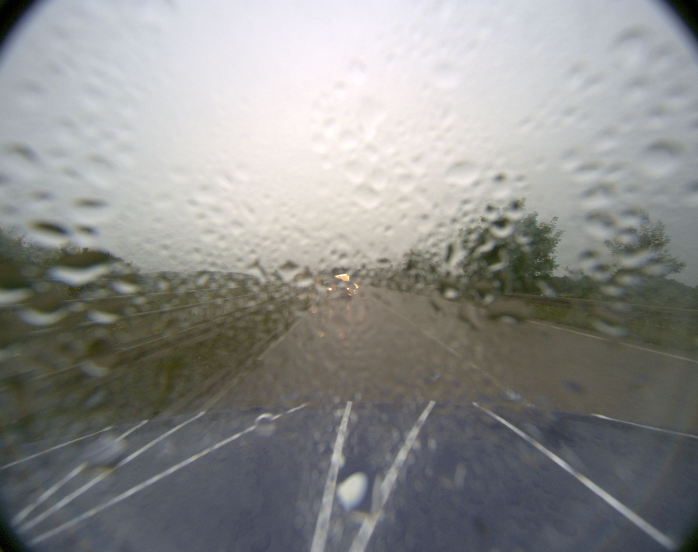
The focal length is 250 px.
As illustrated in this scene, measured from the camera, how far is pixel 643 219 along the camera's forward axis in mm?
10189

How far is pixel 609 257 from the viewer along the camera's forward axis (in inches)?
411

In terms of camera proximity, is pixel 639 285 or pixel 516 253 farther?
pixel 516 253

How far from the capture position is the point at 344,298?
18.2 meters

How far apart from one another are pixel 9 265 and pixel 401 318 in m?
30.3

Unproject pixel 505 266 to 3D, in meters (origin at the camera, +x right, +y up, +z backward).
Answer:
(9.49, 0.76, -14.95)

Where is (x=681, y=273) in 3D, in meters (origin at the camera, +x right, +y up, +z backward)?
(12.60, 0.19, -9.31)

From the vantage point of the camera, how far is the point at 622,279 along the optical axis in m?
10.6

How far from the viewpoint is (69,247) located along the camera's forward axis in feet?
78.6

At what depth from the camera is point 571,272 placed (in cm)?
1339

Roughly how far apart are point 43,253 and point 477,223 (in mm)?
37498

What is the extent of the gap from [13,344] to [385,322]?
8675 mm

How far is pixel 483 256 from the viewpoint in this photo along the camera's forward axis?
50.3 ft

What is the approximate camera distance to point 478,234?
16596mm

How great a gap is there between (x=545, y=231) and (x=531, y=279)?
3.13 meters

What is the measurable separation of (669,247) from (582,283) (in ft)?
12.6

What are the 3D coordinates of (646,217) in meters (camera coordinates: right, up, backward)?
(12.18, 2.51, -10.08)

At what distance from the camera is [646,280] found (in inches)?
390

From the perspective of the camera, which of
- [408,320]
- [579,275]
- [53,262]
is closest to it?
[408,320]

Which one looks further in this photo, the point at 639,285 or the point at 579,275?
the point at 579,275

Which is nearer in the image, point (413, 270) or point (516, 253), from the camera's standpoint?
point (516, 253)

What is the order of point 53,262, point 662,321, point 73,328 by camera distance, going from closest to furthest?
point 662,321 → point 73,328 → point 53,262

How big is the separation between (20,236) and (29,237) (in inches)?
36.5
